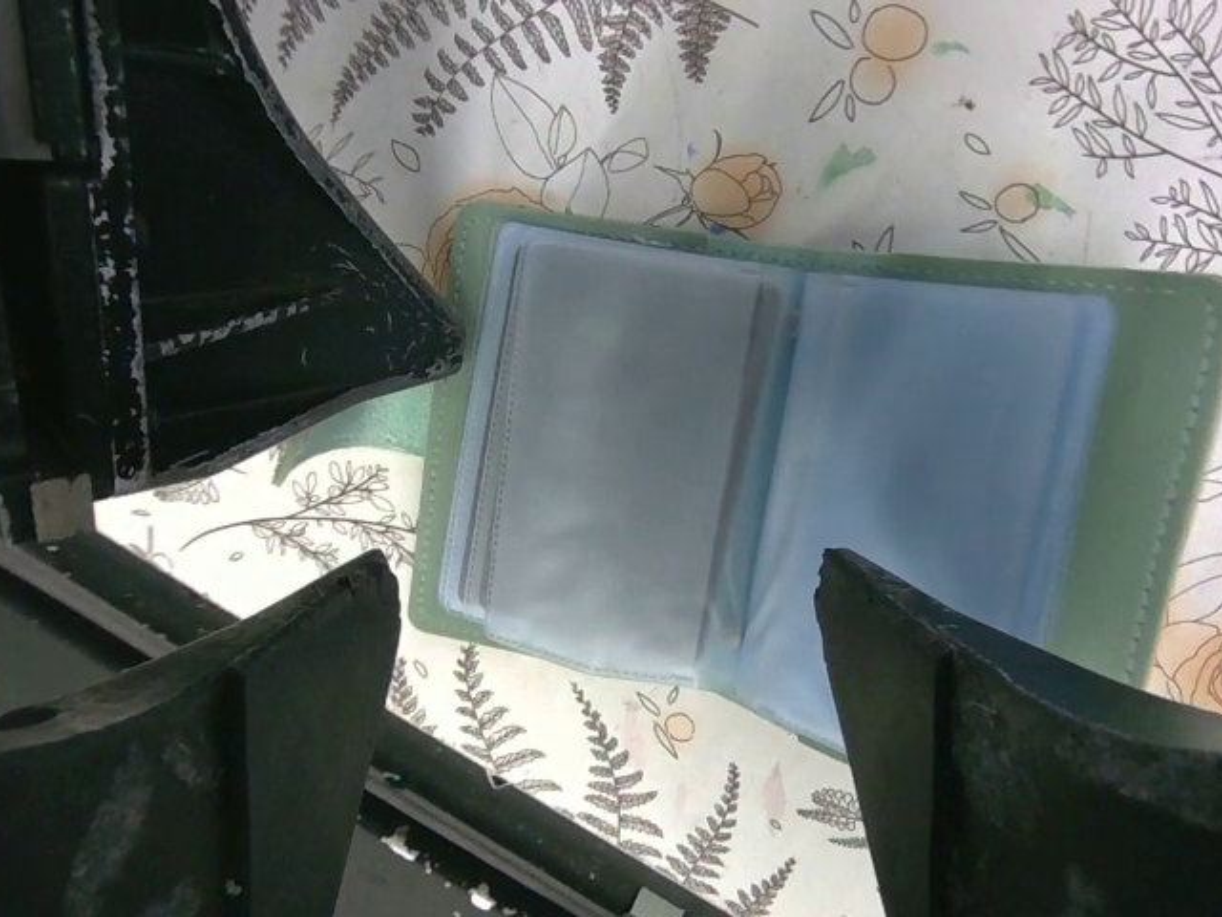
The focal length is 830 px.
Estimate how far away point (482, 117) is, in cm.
18.7
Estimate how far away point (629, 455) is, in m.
0.184
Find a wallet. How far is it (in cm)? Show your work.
Pixel: (730, 405)
Opposite edges: (426, 456), (1184, 532)
Size in pixels = √((1184 − 426)² + (532 − 456)²) = 762 px
True size ≈ 15.4 cm
Distance from the camera = focal length × true size ÷ size in pixels = 830 × 15.4 ÷ 762 = 16.8 cm
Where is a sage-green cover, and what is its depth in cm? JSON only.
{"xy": [1179, 310], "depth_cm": 12.0}
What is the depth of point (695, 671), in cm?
19.4
